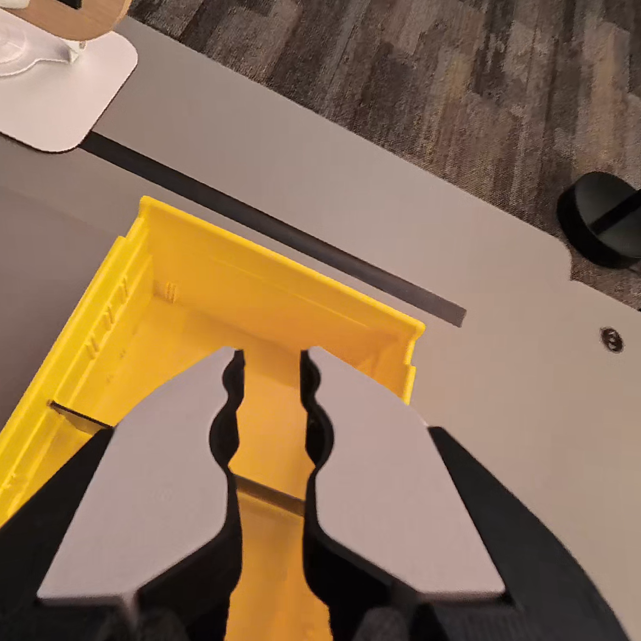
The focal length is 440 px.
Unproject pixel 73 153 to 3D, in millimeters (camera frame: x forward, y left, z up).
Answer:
(403, 226, 148)

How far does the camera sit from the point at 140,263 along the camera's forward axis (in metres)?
0.32

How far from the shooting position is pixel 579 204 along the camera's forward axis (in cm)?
175.2

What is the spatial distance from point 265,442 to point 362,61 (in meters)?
1.79

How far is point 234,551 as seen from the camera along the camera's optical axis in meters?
0.07

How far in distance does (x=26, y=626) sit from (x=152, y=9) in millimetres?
1905

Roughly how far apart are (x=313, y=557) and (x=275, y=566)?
0.29 metres

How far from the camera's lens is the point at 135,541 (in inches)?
2.52

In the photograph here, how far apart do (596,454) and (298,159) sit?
45.6 cm

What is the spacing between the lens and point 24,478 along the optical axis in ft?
0.77

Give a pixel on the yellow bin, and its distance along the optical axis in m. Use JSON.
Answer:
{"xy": [207, 285], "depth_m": 0.345}

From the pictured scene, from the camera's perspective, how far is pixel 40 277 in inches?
13.58

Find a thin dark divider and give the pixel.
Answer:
(266,498)

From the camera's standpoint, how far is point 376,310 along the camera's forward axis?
32.3 cm

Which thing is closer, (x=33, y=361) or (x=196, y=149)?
(x=33, y=361)

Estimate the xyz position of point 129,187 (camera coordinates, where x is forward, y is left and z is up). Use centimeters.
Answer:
(40.8, 17.7, 11.8)

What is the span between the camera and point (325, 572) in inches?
2.67
